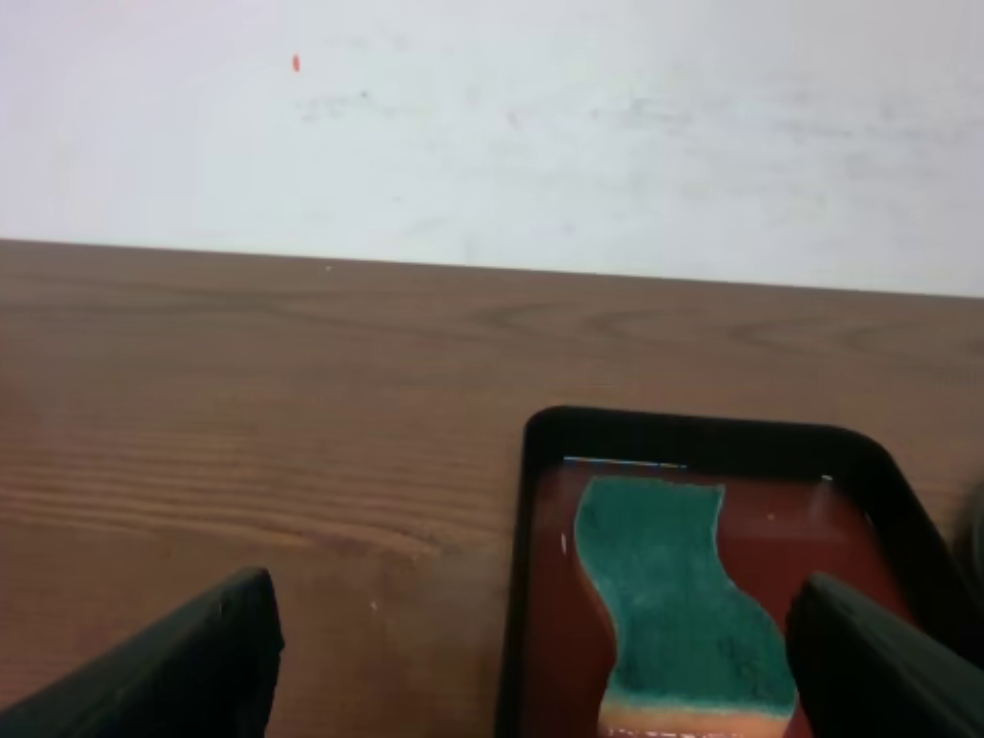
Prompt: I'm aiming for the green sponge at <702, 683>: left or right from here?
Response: right

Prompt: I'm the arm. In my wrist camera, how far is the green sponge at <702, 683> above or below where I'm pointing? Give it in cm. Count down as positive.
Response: 13.0

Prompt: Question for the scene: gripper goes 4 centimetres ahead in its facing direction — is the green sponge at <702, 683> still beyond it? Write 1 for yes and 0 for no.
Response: 1

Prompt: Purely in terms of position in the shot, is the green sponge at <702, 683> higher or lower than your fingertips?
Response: lower

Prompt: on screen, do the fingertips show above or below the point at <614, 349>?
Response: below

